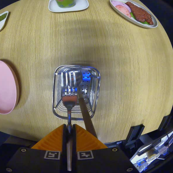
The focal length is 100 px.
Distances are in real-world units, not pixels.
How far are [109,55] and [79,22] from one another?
0.462ft

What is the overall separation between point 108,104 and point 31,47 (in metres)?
0.300

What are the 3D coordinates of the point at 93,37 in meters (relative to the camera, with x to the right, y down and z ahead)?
(0.025, -0.154, 0.234)

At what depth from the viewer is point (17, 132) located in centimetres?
28.2

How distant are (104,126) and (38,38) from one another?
1.245 ft

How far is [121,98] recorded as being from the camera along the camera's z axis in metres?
0.271

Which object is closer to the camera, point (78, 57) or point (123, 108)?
point (78, 57)

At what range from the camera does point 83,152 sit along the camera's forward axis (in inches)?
2.57

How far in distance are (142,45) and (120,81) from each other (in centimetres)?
15.8

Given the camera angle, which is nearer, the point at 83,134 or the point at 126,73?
the point at 83,134

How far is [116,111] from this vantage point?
10.95 inches

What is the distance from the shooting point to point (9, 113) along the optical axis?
0.863ft

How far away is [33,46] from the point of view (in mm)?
230

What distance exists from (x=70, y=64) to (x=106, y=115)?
0.201 metres

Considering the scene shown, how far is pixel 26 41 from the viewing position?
0.737 ft

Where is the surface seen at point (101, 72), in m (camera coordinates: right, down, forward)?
(0.041, -0.042, 0.256)

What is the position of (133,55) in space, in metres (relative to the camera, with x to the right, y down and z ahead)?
(0.142, -0.101, 0.248)

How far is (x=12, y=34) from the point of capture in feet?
0.698

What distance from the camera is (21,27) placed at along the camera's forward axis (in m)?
0.210

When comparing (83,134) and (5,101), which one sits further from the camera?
(5,101)
